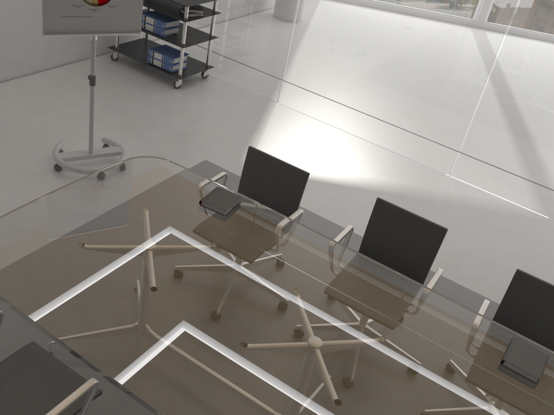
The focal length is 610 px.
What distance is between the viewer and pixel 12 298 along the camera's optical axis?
2418 millimetres

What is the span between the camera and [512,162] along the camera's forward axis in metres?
5.26

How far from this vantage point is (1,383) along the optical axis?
2432mm

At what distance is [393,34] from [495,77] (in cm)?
94

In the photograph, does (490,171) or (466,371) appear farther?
(490,171)

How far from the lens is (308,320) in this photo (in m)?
2.63

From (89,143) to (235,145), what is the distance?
132cm

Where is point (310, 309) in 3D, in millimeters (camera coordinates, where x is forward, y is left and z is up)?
(2688, -148, -448)

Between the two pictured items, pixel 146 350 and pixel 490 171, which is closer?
pixel 146 350

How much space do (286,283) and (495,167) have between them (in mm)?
3236

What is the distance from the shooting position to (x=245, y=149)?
209 inches

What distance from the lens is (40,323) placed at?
2.34 m

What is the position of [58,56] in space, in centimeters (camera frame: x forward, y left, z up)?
(599, 215, 149)

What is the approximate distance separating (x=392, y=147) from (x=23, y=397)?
4195 millimetres

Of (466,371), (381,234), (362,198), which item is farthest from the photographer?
(362,198)

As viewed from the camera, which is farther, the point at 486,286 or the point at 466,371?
the point at 486,286

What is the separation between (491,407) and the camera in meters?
2.41

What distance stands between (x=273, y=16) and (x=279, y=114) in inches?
37.4

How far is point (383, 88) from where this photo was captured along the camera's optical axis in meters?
5.60

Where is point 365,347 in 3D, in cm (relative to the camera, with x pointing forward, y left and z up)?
(256, -37, -58)

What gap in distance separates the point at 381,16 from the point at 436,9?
1.60ft

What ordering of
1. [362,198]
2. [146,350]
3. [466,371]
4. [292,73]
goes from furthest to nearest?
[292,73], [362,198], [466,371], [146,350]

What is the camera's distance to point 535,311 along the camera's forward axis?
10.2ft
